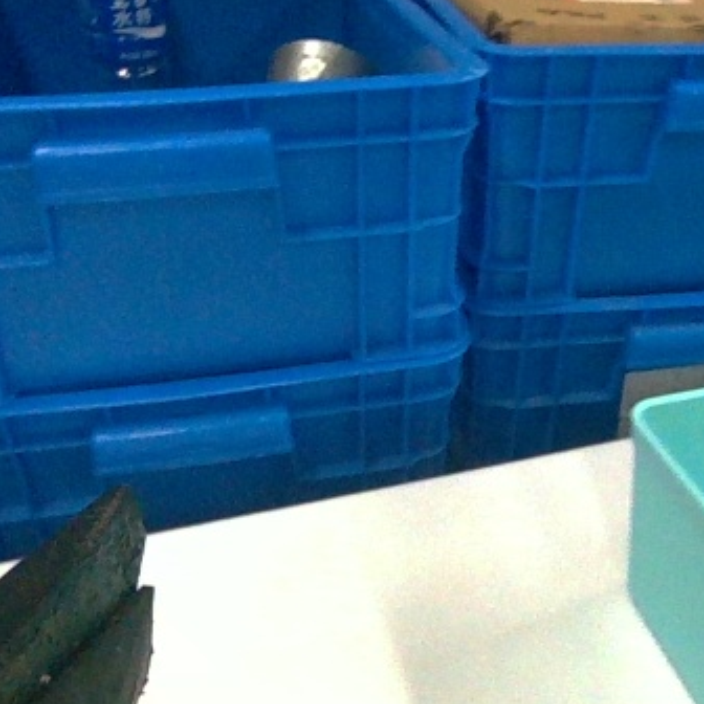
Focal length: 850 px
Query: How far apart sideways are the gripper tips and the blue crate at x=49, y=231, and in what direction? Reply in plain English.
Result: Measured sideways from the fingers, the position of the blue crate at x=49, y=231 is 176 mm to the left.
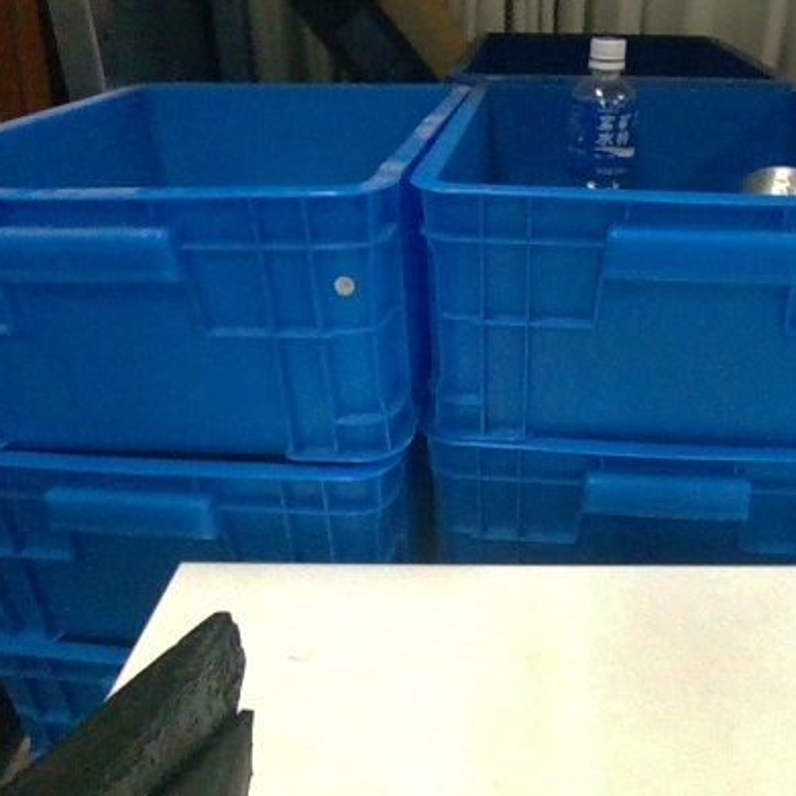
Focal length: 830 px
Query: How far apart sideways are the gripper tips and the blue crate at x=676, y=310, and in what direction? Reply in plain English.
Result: Measured sideways from the fingers, the position of the blue crate at x=676, y=310 is 87 mm to the right.
